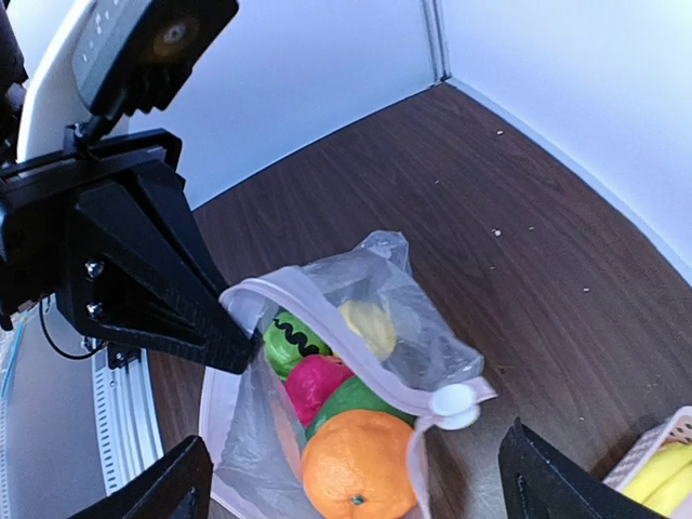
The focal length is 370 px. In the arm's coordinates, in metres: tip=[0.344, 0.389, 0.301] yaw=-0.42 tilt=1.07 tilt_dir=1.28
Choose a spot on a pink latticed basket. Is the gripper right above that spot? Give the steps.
Pink latticed basket: pixel (625, 465)
Spot straight below the gripper: (402, 470)
Error right in the image ≈ 0.196 m
Error up in the image ≈ -0.027 m
Image right, in the arm's axes = (cos(yaw), sin(yaw)) = (cos(-0.42), sin(-0.42)) = (0.913, -0.408)
Image up, in the arm's axes = (-sin(yaw), cos(yaw)) = (0.408, 0.913)
Move = error right * image right + error up * image up = 0.196 * (0.913, -0.408) + (-0.027) * (0.408, 0.913) = (0.168, -0.105) m
Goal = tip + move = (0.344, 0.389) + (0.168, -0.105) = (0.512, 0.284) m
Length of the move = sqrt(0.168^2 + (-0.105)^2) = 0.198 m
Lined up (within 0.02 m)? 0.198 >= 0.02, so no
